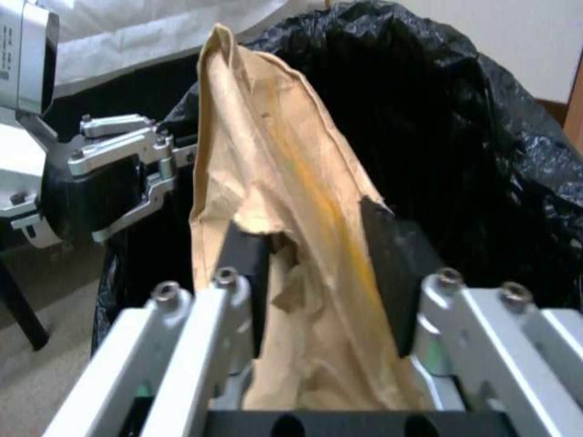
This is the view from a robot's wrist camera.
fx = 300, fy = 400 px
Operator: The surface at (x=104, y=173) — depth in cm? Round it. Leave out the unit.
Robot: 17
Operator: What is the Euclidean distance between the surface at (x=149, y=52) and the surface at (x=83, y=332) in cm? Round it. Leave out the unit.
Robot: 42
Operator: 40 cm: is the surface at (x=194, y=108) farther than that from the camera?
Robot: No
